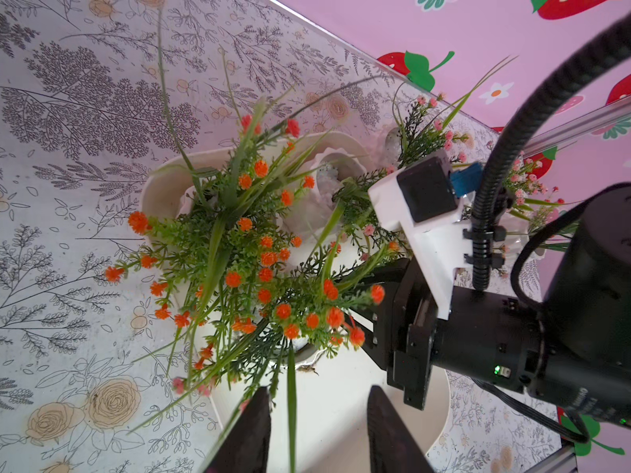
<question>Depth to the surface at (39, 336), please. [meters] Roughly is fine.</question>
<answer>It's 0.22 meters away.</answer>
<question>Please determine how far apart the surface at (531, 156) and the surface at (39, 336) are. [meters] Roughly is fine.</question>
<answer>I'd say 1.03 meters.</answer>
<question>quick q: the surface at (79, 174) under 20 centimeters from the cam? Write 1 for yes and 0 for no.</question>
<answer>0</answer>
